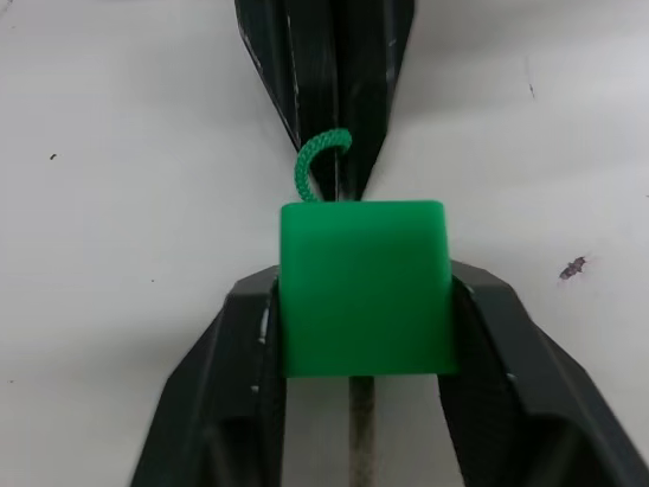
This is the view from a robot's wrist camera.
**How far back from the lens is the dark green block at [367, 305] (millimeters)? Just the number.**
76

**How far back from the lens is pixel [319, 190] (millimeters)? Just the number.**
97

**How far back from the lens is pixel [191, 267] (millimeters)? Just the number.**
100

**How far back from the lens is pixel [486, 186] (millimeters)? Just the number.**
106

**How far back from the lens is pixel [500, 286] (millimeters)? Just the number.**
75

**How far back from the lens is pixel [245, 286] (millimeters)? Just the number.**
81

